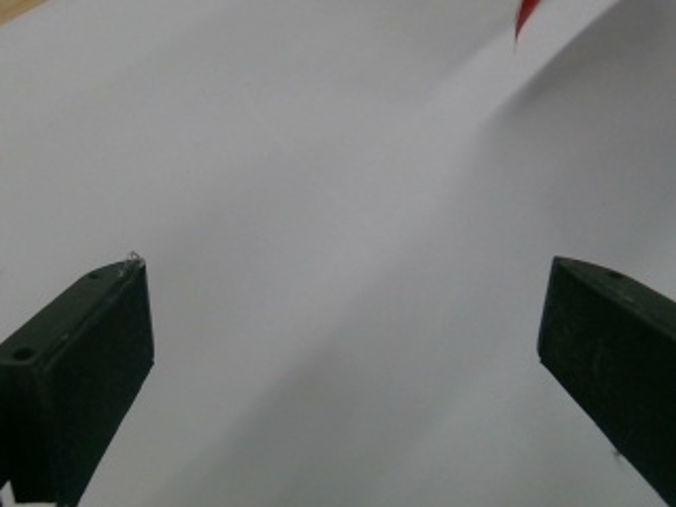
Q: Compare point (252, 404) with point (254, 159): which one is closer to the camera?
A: Point (252, 404)
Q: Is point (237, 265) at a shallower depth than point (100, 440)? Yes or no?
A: No
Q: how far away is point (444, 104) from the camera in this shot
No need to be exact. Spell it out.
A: Twenty-two centimetres
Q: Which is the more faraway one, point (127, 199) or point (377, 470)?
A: Point (127, 199)
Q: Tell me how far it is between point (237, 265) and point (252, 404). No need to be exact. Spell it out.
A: Five centimetres
